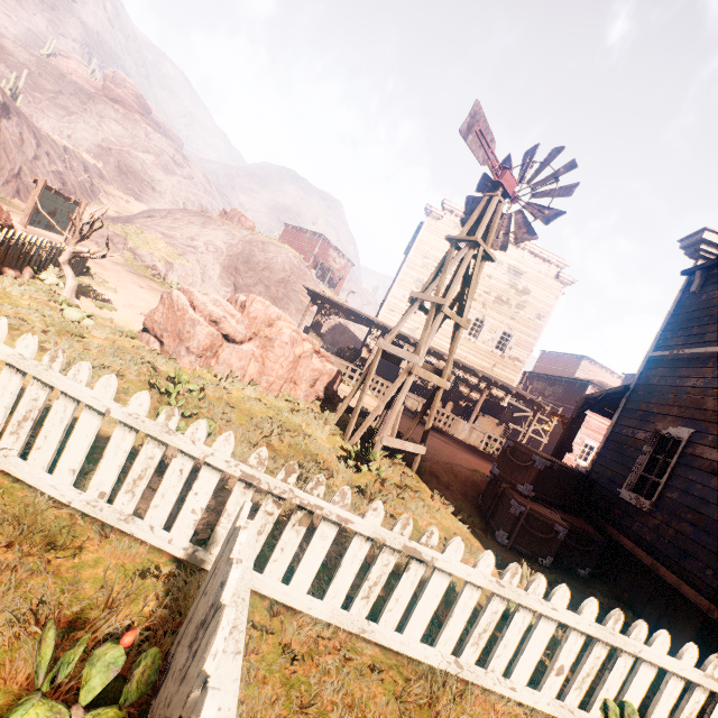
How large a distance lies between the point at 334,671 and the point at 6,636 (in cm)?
190

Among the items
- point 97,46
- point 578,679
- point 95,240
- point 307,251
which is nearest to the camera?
point 578,679

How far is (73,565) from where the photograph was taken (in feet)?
7.77

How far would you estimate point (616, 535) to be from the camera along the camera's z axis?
22.7 ft

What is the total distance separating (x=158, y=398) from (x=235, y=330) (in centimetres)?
316

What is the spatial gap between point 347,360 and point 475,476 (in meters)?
13.8

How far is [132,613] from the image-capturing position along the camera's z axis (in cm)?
226

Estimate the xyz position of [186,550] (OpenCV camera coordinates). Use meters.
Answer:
(-1.28, 1.42, 2.67)

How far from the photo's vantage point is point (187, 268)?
96.5 feet

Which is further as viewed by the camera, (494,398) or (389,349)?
(494,398)

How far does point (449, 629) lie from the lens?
2.91m

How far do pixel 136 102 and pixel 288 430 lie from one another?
81.9 m

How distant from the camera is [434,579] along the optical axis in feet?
9.42

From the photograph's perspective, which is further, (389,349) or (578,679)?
(389,349)

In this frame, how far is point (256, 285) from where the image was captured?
33.3 metres

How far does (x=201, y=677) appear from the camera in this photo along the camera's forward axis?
1179mm

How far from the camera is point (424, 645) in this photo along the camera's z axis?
2.89 metres

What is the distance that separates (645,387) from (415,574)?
27.5ft

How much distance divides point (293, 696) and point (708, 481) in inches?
274

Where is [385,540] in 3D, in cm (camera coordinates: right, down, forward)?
(20, 137, 272)

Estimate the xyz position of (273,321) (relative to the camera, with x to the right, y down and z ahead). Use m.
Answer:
(-2.19, -0.96, 9.16)

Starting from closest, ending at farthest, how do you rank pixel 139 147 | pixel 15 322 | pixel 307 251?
pixel 15 322 → pixel 307 251 → pixel 139 147

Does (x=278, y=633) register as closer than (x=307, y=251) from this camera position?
Yes
